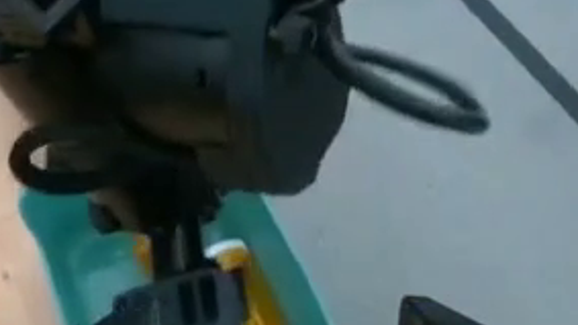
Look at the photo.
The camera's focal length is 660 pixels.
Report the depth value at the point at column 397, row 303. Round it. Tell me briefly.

Along the camera's viewing axis, the point at column 397, row 303 is 138 cm out.

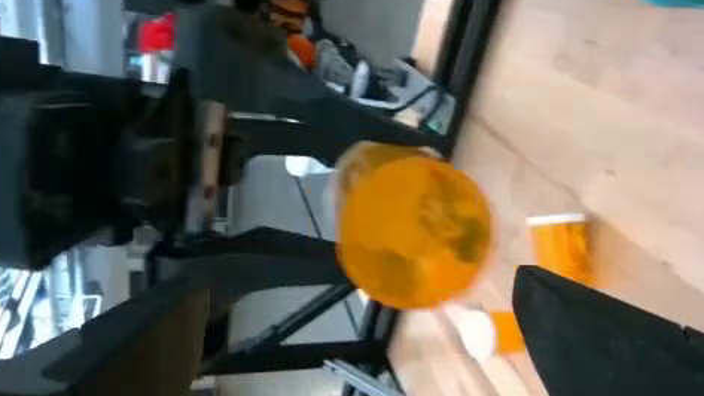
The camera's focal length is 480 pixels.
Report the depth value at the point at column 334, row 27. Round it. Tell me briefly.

Along the camera's viewing axis, the point at column 334, row 27 is 374 cm out.

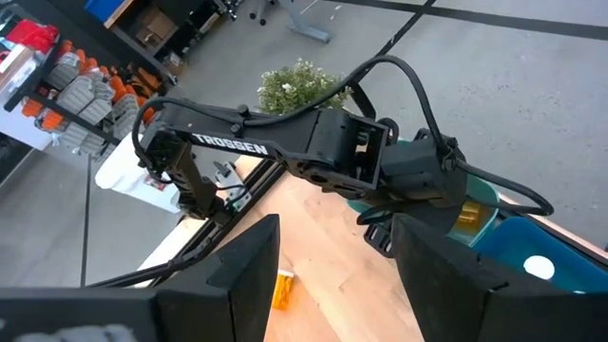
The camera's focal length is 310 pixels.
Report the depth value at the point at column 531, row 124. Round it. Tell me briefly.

Along the camera's viewing axis, the point at column 531, row 124 is 130 cm out.

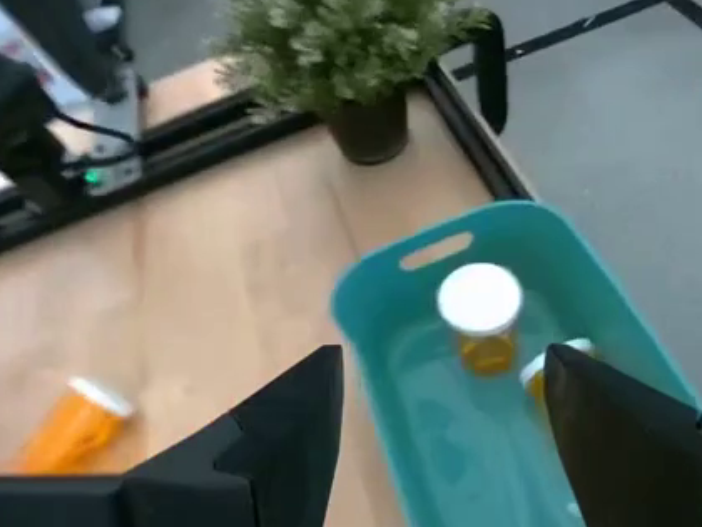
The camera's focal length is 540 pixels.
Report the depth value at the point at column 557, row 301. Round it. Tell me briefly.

Along the camera's viewing axis, the point at column 557, row 301 is 33 cm out.

